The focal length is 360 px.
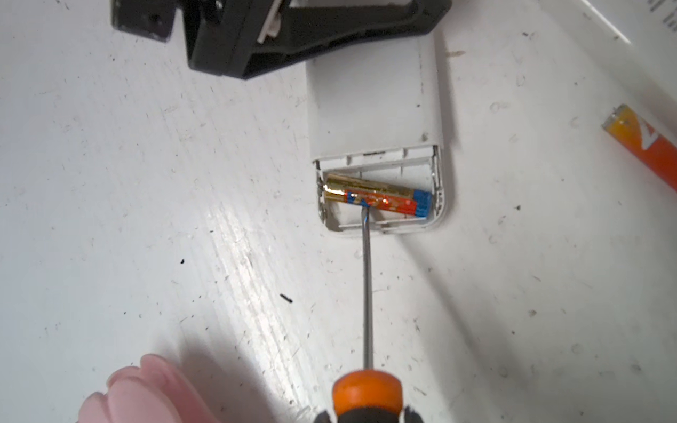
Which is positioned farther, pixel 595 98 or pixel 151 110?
pixel 151 110

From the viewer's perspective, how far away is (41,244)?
193 mm

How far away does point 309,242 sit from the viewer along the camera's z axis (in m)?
0.159

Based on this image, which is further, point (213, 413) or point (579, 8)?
point (213, 413)

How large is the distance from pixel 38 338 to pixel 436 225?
0.653 feet

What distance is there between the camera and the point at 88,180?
0.190 metres

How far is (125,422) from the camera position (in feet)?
0.424

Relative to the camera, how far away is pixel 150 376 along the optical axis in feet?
0.485

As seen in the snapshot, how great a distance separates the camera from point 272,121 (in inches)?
6.67

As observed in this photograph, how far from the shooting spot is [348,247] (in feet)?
0.508

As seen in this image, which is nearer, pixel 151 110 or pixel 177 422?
pixel 177 422

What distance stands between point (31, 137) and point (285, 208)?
0.144 m

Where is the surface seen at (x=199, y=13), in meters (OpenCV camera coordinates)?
(-0.037, -0.050, 0.103)

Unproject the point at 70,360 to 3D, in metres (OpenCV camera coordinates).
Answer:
(-0.128, 0.068, 0.182)

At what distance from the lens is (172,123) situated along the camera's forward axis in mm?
182

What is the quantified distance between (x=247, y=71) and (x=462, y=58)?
0.299ft

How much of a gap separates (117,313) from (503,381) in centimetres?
17.5

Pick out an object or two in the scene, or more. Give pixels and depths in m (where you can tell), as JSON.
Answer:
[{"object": "table", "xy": [80, 188], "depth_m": 0.191}, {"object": "remote control", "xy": [376, 93], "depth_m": 0.144}, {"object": "battery", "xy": [376, 197], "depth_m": 0.140}, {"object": "screwdriver", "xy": [366, 298]}]
